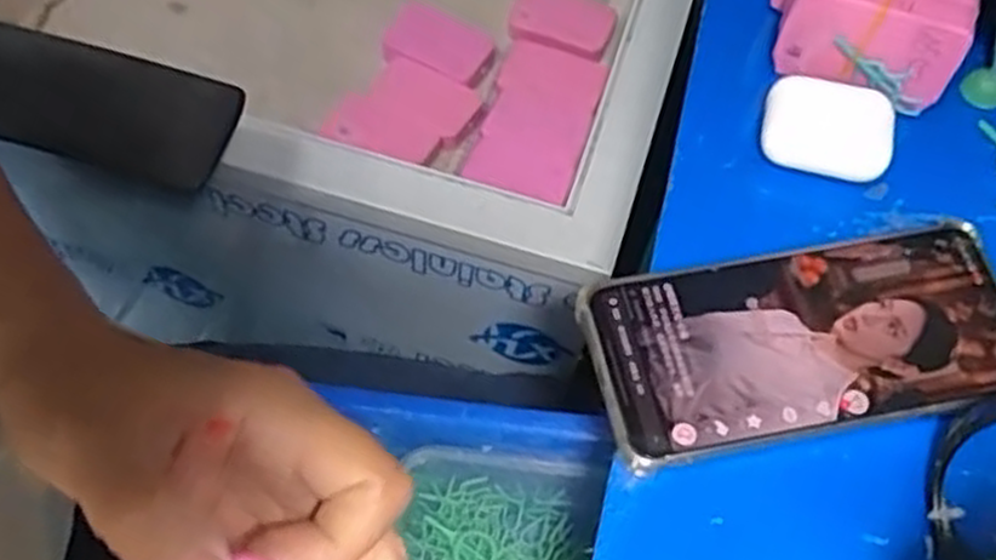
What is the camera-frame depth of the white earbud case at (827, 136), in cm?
38.1
